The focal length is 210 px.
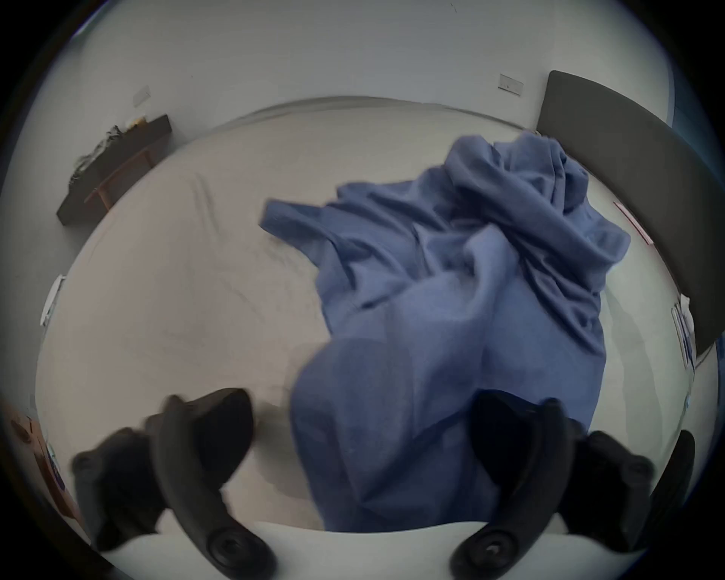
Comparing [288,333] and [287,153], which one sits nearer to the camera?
[288,333]

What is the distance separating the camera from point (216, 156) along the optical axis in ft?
1.18

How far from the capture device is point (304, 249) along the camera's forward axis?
0.510ft

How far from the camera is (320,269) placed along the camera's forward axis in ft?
0.46

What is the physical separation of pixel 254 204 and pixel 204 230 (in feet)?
0.21

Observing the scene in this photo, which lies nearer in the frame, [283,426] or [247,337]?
[283,426]

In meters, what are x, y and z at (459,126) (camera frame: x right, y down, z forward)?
(0.285, -0.488, 0.473)

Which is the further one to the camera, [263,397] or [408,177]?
[408,177]

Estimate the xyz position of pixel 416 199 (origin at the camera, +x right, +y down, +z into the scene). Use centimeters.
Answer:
(4.4, -7.6, 16.6)

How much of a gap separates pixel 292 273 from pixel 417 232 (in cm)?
9.7

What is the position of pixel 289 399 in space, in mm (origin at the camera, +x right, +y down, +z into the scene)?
(-38, 56, 98)

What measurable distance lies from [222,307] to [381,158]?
0.908 ft

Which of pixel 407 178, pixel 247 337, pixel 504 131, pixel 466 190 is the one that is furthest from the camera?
pixel 504 131

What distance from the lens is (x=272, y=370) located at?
109mm

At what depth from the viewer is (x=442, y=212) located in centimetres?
15.9

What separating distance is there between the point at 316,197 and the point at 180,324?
0.571 feet

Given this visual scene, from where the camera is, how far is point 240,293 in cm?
13.9

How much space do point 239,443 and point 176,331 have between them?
0.369ft

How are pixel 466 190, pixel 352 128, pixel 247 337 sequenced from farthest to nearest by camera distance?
pixel 352 128, pixel 466 190, pixel 247 337

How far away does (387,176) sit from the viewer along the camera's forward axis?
0.23 m

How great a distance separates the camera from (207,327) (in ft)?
0.40

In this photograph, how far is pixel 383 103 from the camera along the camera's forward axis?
68.3cm

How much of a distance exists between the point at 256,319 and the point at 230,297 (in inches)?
1.26
